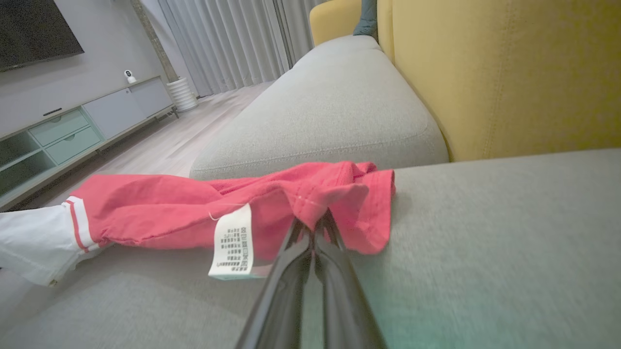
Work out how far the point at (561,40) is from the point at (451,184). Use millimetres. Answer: Around 222 mm, point to point.
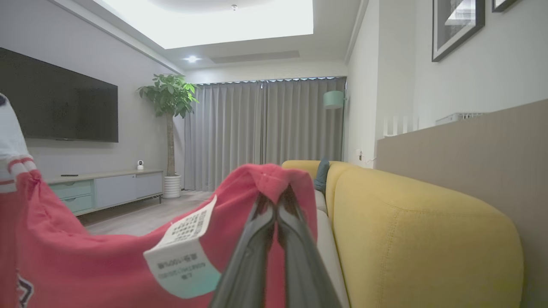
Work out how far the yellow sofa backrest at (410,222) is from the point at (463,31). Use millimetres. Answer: Around 1157 mm, point to point.
